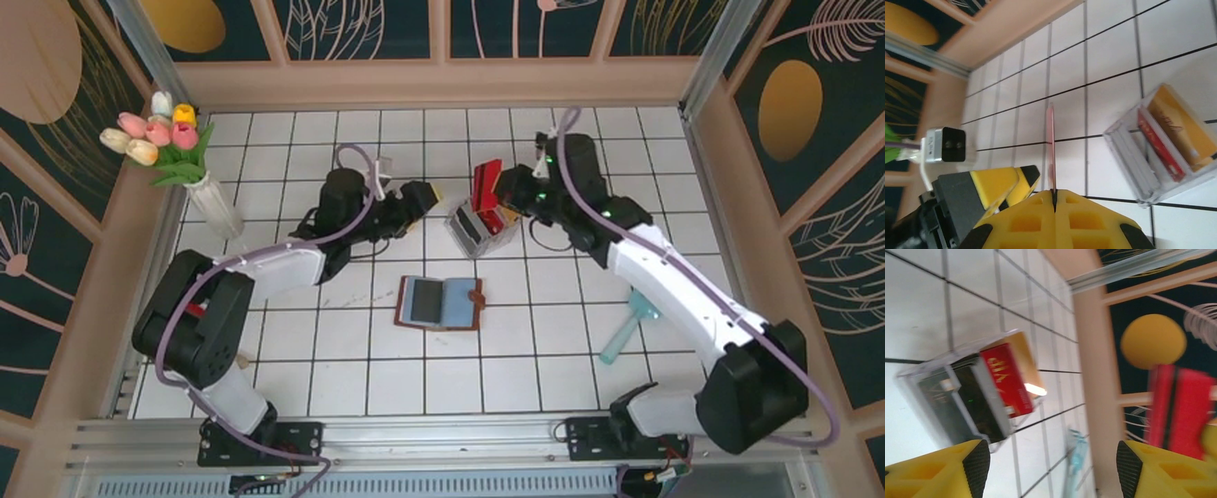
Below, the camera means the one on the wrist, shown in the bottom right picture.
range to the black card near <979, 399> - 19.2cm
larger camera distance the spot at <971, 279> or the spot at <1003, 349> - The spot at <971, 279>
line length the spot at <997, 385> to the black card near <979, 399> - 3.9cm
